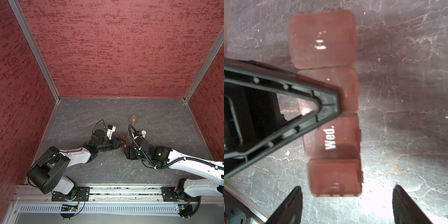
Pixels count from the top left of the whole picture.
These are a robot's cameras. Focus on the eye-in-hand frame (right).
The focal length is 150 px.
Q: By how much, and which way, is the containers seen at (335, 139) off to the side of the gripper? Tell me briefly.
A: For the containers seen at (335, 139): 0.005 m left.
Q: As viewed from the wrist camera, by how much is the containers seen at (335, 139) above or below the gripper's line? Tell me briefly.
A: Around 0.028 m up, I think.
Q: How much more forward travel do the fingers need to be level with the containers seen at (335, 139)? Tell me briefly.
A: About 0.019 m.
